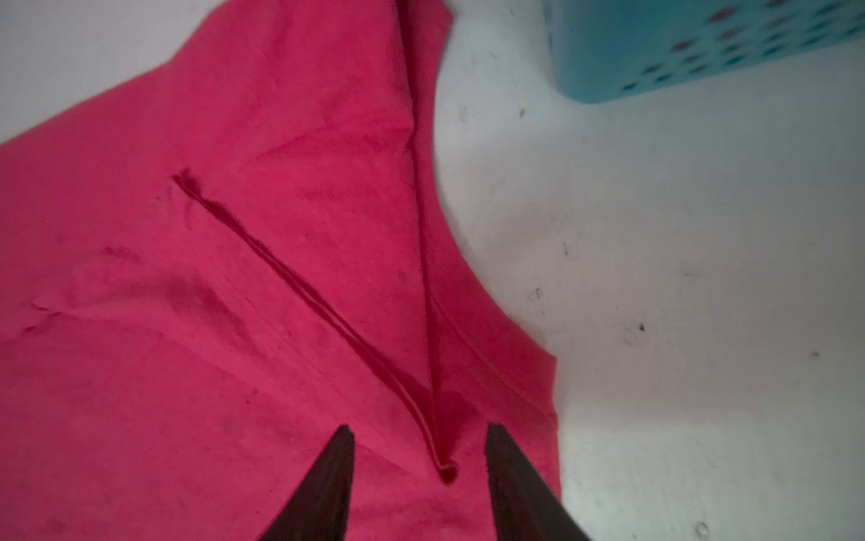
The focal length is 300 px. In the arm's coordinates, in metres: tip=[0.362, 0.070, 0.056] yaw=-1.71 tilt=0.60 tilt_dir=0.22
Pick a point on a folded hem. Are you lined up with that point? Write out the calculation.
Folded hem: at (439, 463)
Spot straight below the gripper: (437, 397)
Gap right in the image ≈ 0.001 m
Gap up in the image ≈ -0.026 m
Image right, in the arm's axes = (cos(yaw), sin(yaw)) = (cos(-1.71), sin(-1.71)) = (-0.139, -0.990)
Image up, in the arm's axes = (-sin(yaw), cos(yaw)) = (0.990, -0.139)
Move = gap right × image right + gap up × image up = 0.001 × (-0.139, -0.990) + (-0.026) × (0.990, -0.139) = (-0.026, 0.003) m
New position = tip + move = (0.362, 0.070) + (-0.026, 0.003) = (0.336, 0.073) m
Length of the move = √((-0.026)² + 0.003²) = 0.026 m
Lined up (within 0.02 m)? 0.026 ≥ 0.02, so no
